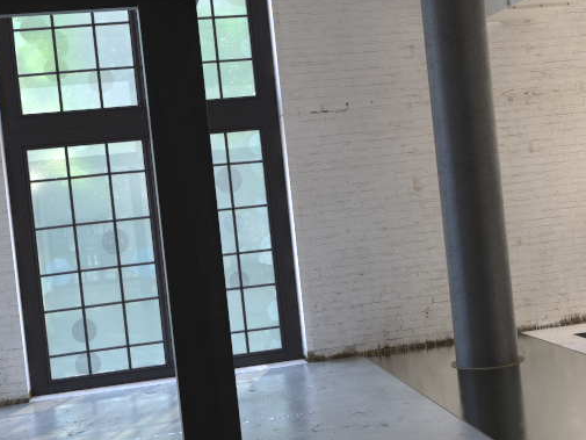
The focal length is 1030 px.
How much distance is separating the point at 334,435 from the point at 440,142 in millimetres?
2824

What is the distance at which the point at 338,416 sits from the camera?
7.24 metres

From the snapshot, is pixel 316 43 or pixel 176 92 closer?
pixel 176 92

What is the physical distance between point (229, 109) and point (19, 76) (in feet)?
6.19

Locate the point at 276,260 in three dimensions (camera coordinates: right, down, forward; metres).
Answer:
(-0.15, 0.38, 9.73)

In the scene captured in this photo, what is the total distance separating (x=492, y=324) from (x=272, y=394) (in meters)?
1.87

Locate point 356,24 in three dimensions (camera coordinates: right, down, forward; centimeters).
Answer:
(60, -182, 954)

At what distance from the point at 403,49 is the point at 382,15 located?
369mm

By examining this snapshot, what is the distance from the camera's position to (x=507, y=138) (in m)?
9.80

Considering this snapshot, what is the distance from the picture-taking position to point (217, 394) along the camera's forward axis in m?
2.90

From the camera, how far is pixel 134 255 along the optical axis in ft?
31.4

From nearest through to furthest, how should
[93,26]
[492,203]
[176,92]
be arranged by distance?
1. [176,92]
2. [492,203]
3. [93,26]

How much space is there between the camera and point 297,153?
9472 mm

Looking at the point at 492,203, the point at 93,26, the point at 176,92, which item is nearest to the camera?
the point at 176,92

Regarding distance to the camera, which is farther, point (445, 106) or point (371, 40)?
point (371, 40)

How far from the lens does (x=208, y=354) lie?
289cm

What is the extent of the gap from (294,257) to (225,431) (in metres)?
6.79

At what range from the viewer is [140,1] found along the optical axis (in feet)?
9.34

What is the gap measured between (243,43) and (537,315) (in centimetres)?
385

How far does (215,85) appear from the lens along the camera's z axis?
9665mm

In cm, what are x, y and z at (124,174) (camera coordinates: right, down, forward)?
(-153, -42, 955)

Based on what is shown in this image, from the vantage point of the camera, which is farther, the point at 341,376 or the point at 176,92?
the point at 341,376

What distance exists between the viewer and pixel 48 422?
820cm
